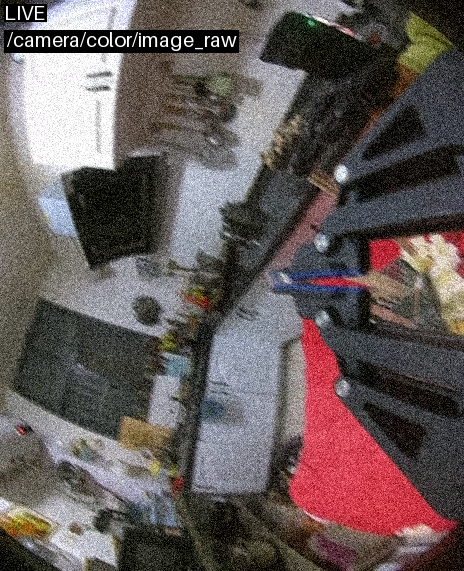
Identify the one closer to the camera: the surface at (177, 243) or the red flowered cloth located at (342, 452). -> Of the surface at (177, 243) and the red flowered cloth located at (342, 452), the shallower in depth is the red flowered cloth located at (342, 452).
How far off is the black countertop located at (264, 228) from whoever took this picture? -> Seen from the camera, the black countertop located at (264, 228) lies at a depth of 0.911 m.
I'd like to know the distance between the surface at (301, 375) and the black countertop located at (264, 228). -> The real-world distance between the surface at (301, 375) and the black countertop located at (264, 228) is approximately 1.162 m.
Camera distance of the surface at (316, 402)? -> Along the camera's viewing axis, the surface at (316, 402) is 0.515 m out.
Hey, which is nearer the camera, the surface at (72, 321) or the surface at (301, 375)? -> Of the surface at (72, 321) and the surface at (301, 375), the shallower in depth is the surface at (301, 375).
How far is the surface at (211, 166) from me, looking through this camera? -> The surface at (211, 166) appears at a camera distance of 1.070 m.
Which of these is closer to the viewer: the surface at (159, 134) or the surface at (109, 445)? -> Looking at the surface at (159, 134) and the surface at (109, 445), what sits nearer the lens is the surface at (159, 134).
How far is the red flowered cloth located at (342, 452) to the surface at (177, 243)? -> The estimated distance from the surface at (177, 243) to the red flowered cloth located at (342, 452) is 1.687 m.
